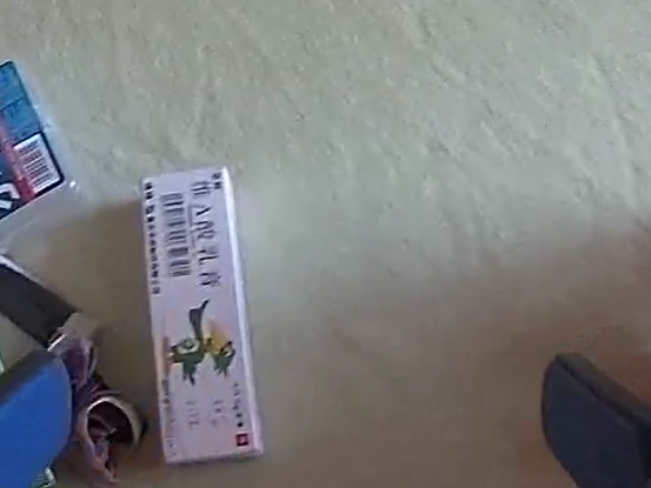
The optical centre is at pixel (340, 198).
> Assuming the axes x right, y down, z forward, what is the location of the blue-and-white packet in cm relative to the camera?
[-14.2, -0.8, 39.7]
